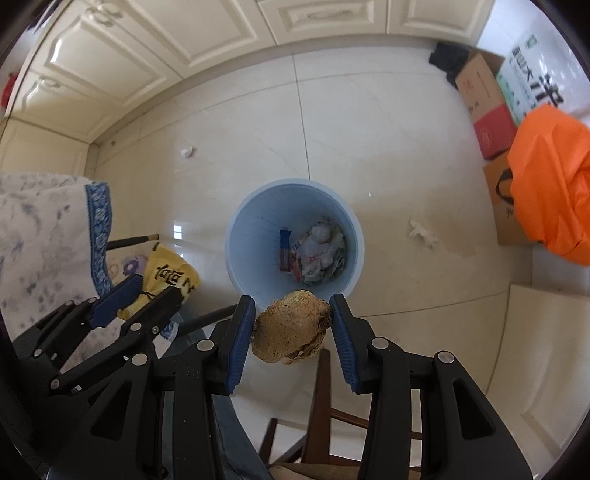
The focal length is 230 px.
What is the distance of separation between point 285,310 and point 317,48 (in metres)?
0.897

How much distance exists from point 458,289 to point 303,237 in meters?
0.464

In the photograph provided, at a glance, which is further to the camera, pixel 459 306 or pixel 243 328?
pixel 459 306

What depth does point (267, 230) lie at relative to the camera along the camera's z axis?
51.5 cm

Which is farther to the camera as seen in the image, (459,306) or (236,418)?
(459,306)

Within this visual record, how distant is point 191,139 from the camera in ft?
2.380

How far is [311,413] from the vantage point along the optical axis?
34.1cm

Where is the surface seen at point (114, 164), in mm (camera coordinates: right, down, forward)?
(-908, -401, 868)

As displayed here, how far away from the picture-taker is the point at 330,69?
0.604 metres

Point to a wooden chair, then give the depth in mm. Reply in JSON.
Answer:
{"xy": [325, 413], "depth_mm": 336}

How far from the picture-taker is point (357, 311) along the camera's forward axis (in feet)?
1.862

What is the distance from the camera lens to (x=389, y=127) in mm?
558

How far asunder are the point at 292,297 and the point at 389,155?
23.37 inches

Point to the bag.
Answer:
(170, 275)

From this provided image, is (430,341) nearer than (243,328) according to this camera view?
No

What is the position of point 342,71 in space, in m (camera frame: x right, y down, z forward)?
(0.177, -0.576, 0.595)

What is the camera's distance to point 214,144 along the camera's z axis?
697 mm

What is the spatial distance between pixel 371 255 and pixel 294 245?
7.93 inches

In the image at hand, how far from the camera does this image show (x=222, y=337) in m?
0.082
